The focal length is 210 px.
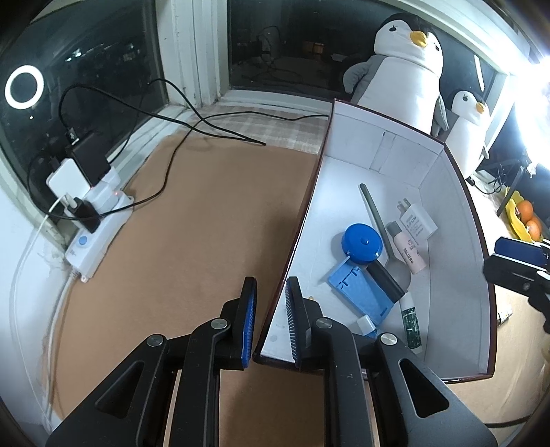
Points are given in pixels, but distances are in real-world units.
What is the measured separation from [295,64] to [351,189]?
32.3cm

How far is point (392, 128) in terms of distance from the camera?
24.2 cm

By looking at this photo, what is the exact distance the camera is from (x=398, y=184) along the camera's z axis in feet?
0.984

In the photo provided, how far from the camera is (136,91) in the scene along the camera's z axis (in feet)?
0.922

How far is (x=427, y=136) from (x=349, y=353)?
0.313 m

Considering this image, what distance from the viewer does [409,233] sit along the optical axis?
24.3 centimetres

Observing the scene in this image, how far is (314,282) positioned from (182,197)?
19.7 cm

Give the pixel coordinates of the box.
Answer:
(292, 241)

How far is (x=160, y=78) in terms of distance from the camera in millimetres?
318

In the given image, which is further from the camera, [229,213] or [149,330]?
[229,213]

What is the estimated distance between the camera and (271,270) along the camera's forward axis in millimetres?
213

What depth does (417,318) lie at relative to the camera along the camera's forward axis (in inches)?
7.13

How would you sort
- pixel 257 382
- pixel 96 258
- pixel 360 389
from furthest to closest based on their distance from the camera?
pixel 96 258
pixel 257 382
pixel 360 389

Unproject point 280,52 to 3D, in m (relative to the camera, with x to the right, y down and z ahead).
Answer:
(0.019, -0.386, 0.344)

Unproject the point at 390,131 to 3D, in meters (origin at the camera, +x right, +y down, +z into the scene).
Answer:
(0.172, -0.141, 0.247)

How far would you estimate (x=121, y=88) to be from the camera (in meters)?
0.240

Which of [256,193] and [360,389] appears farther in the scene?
[256,193]

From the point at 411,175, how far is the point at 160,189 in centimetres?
39.2
